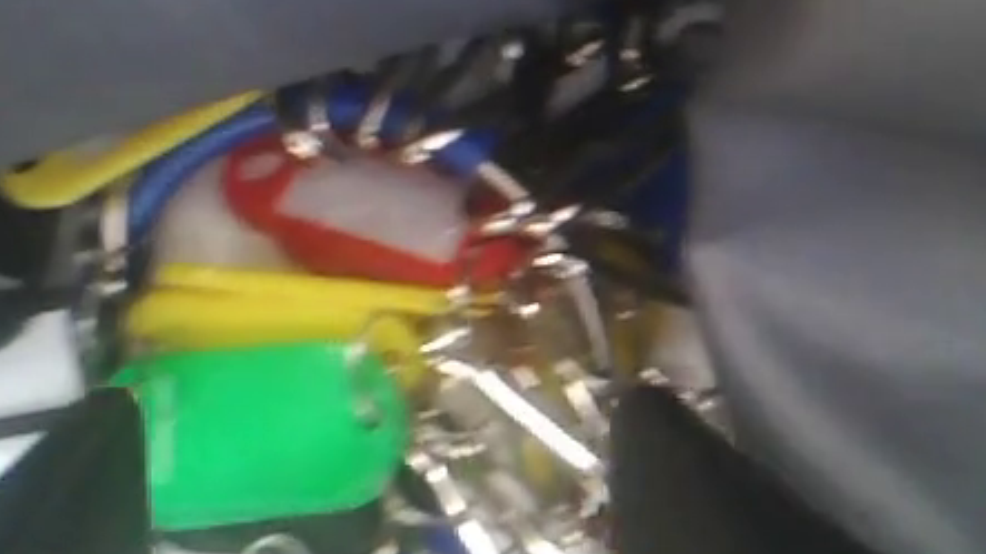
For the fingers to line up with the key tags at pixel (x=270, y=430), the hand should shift 1.5 centimeters left.
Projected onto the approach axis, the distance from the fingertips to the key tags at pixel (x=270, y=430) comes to 3.3 centimeters.
